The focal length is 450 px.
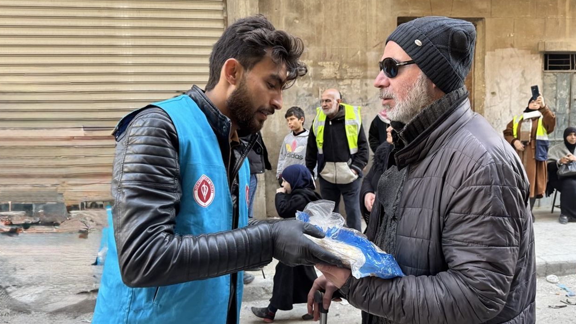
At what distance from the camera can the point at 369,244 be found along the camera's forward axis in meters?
1.61

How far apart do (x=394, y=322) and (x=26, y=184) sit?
5438mm

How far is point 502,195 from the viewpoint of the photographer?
56.1 inches

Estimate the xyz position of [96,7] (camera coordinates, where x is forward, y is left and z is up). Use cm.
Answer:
(633, 271, 219)

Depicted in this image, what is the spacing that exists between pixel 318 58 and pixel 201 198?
6063 millimetres

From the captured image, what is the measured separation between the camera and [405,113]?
1.75 m

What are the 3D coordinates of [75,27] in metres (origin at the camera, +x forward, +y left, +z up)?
(6.29, 2.98, 1.89)

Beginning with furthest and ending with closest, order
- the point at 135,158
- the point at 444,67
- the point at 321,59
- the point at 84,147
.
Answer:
the point at 321,59, the point at 84,147, the point at 444,67, the point at 135,158

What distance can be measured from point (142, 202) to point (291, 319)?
3418 mm

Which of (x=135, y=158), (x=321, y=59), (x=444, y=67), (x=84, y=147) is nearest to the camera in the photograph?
(x=135, y=158)

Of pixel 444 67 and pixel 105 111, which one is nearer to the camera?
pixel 444 67

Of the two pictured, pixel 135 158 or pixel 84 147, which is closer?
pixel 135 158

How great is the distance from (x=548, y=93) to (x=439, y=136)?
802 cm

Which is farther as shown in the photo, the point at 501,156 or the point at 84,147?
the point at 84,147

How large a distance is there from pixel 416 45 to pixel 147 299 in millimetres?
1315

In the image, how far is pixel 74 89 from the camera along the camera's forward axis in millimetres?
6355

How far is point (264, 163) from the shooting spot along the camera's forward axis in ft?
20.0

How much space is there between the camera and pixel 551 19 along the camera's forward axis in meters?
8.13

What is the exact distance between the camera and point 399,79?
1739 mm

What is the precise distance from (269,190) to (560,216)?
16.3ft

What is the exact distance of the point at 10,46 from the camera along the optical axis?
242 inches

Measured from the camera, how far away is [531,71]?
810cm

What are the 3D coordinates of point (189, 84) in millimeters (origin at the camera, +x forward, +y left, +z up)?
(6685, 1469, 1152)
